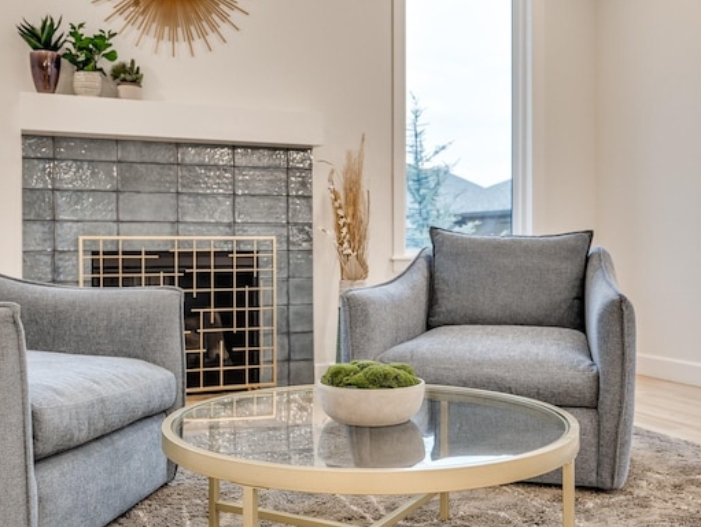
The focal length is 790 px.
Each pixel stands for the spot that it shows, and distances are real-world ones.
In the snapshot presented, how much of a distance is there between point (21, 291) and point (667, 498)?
186cm

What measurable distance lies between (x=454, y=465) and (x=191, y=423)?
0.59 metres

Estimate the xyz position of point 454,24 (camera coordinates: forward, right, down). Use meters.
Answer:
(4.63, 0.61, -1.39)

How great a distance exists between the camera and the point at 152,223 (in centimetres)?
377

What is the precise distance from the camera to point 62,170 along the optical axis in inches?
142

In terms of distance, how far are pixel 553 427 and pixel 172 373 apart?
109 cm

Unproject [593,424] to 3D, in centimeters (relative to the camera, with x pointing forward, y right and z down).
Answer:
(220, 67, 45)

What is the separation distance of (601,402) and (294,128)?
2.25 metres

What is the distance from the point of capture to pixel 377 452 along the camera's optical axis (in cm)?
138

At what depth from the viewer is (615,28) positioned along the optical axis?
4.65 metres

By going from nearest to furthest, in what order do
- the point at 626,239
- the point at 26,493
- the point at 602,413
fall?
the point at 26,493, the point at 602,413, the point at 626,239

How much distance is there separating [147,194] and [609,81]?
2.76 metres

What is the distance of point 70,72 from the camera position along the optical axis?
365cm

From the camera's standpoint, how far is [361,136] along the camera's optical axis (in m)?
4.21

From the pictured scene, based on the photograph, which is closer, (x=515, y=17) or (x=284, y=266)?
(x=284, y=266)

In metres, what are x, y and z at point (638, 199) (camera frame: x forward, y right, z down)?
(4.45, 1.61, -0.36)

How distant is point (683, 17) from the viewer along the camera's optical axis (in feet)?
13.6

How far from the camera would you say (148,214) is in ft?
12.4

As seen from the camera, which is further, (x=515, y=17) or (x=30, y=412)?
(x=515, y=17)

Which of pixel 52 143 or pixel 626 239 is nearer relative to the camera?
pixel 52 143

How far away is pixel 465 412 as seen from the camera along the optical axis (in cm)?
169

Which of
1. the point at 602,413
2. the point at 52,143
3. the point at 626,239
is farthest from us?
the point at 626,239

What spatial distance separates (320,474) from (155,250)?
271 cm
